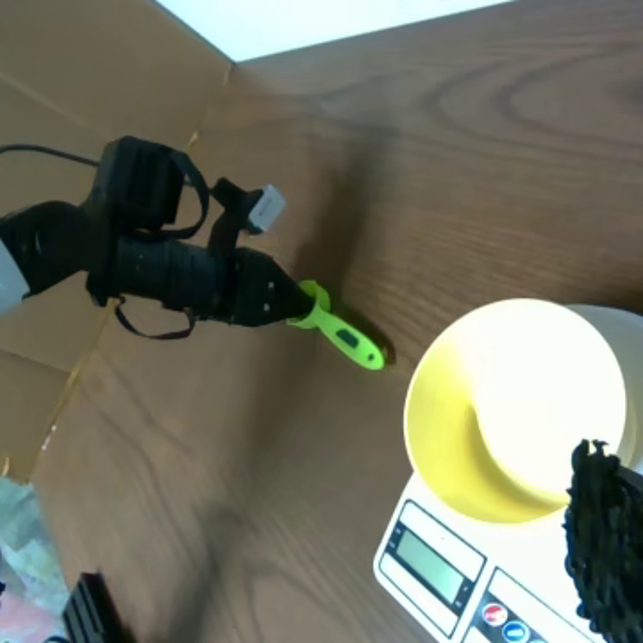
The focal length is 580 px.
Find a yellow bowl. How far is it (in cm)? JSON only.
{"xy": [517, 393], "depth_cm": 33.3}
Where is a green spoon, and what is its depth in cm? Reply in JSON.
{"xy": [358, 347], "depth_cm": 49.4}
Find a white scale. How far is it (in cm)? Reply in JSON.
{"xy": [472, 574], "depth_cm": 34.0}
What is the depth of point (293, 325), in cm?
59.6
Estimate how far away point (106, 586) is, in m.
0.687
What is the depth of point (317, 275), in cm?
59.5
